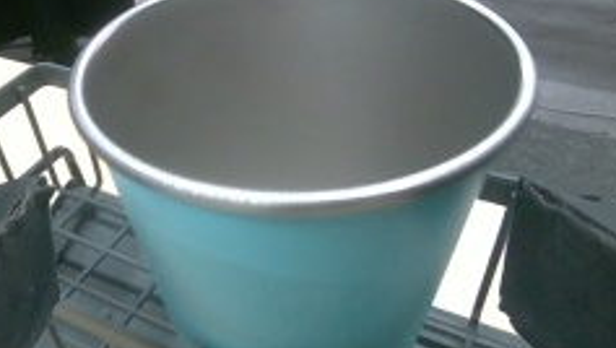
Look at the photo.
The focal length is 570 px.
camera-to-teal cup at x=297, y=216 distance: 7.7 cm
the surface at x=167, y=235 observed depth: 9.3 cm
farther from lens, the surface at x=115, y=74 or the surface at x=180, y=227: The surface at x=115, y=74
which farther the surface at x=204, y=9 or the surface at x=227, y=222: The surface at x=204, y=9
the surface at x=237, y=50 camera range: 14.4 cm
